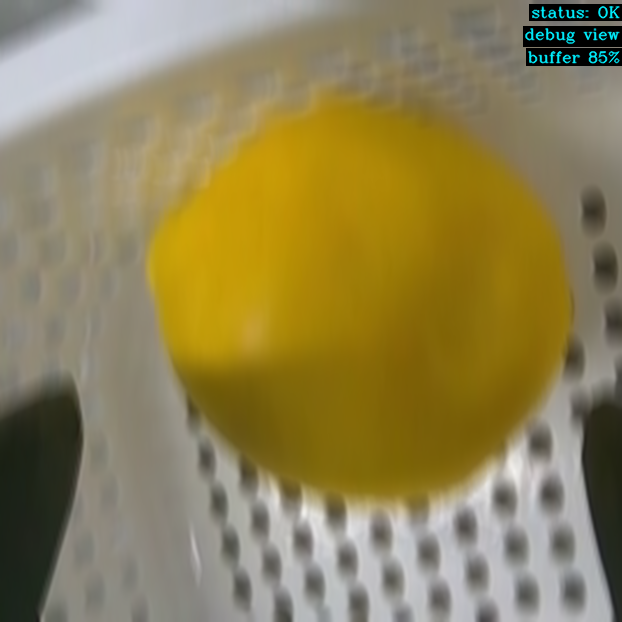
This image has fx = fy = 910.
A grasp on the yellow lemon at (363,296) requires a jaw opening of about 2.7 inches.
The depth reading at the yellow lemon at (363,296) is 5.4 inches.
